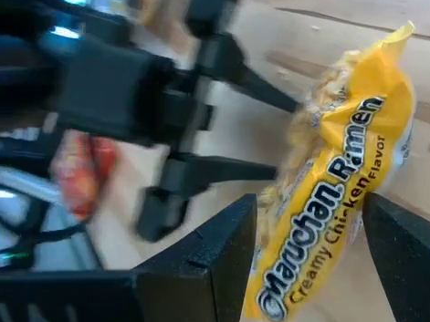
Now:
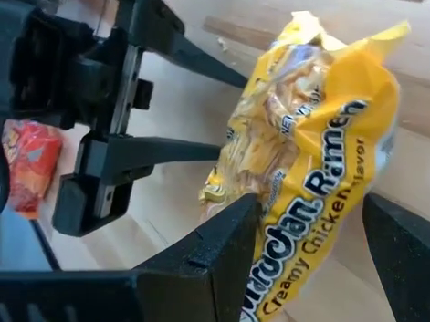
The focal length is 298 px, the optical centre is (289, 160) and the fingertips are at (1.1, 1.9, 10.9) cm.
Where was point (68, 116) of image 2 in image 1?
[152, 137]
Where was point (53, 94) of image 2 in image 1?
[149, 120]
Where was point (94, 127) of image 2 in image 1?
[174, 147]
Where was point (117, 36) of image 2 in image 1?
[197, 70]
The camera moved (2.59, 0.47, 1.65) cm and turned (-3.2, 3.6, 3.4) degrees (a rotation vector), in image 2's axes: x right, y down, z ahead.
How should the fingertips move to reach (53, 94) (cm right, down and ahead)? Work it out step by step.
Same point in image 1: (149, 120)
Lens distortion: small
With the camera's turn undone = (149, 120) rotated by (3.2, -3.6, -3.4) degrees = (121, 111)
Parallax in x = 121 - 53 = 68 px
Pixels from centre = 121 - 289 = -168 px
Depth = (focal length * move right - pixels from centre * move ahead) / parallax = (298 * 2.59 - (-168) * 1.65) / 68 = (771.82 - (-277.2)) / 68 = 1049.02 / 68 = 15.4 cm
Right of the camera ≈ -12.4 cm
Down from the camera ≈ -3.5 cm
Offset = (right, down, depth) - fingertips = (-12.4, -3.5, 15.4) - (1.1, 1.9, 10.9) = (-13.5, -5.4, 4.5) cm
If I closed now, would that point be between the fingertips? no
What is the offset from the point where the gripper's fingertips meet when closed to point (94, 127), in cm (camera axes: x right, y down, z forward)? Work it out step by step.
Same point in image 1: (174, 147)
Lens distortion: small
With the camera's turn undone = (174, 147) rotated by (3.2, -3.6, -3.4) degrees = (150, 137)
Parallax in x = 150 - 94 = 56 px
Pixels from centre = 150 - 289 = -139 px
Depth = (focal length * move right - pixels from centre * move ahead) / parallax = (298 * 2.59 - (-139) * 1.65) / 56 = (771.82 - (-229.35)) / 56 = 1001.17 / 56 = 17.9 cm
Right of the camera = (x - centre x) * depth / focal length = (94 - 289) * 17.9 / 298 = -11.7 cm
Down from the camera = (y - centre y) * depth / focal length = (127 - 160) * 17.9 / 298 = -2.0 cm
Offset = (right, down, depth) - fingertips = (-11.7, -2.0, 17.9) - (1.1, 1.9, 10.9) = (-12.8, -3.9, 7.0) cm
If I closed now, would that point be between the fingertips? no
